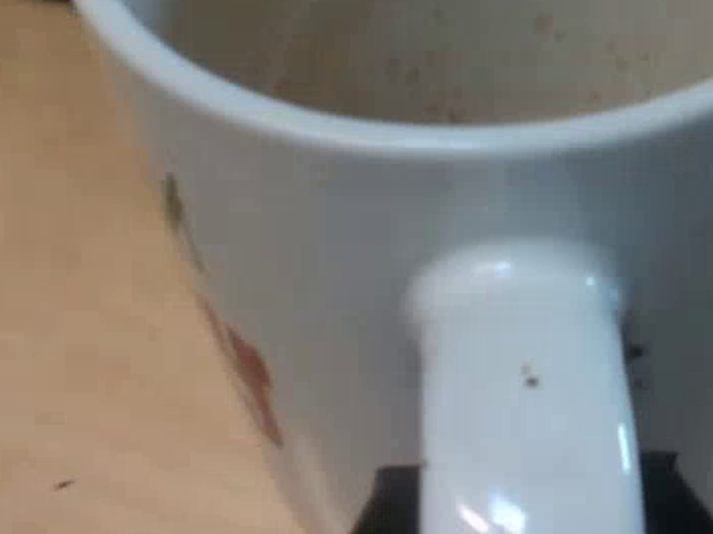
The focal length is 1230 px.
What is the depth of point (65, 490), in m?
0.316
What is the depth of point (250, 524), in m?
0.312
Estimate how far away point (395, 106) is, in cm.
17.2
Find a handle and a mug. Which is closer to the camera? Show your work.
Handle: at (531, 482), depth ≈ 8.7 cm
Mug: at (553, 21), depth ≈ 17.0 cm
Compare the depths: 8.7 < 17.0
Closer: handle
